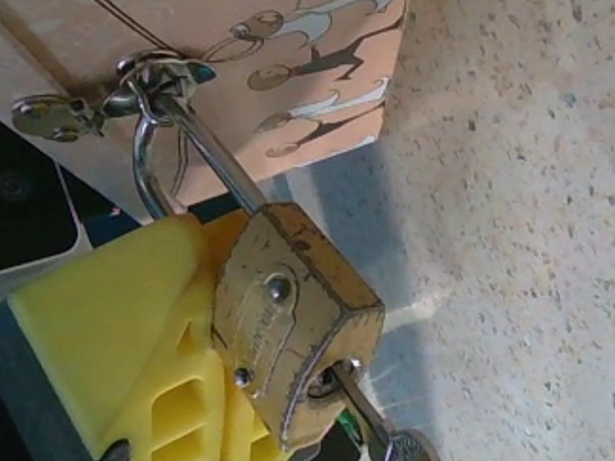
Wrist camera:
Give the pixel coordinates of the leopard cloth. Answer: I can't see the leopard cloth here.
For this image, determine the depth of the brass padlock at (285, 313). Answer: around 112 millimetres
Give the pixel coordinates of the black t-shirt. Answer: I can't see the black t-shirt here.
